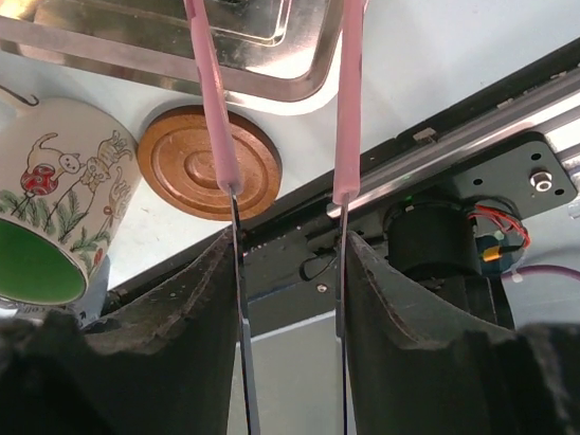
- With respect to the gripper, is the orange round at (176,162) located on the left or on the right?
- Left
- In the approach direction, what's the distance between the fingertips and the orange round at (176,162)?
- 14.9 cm
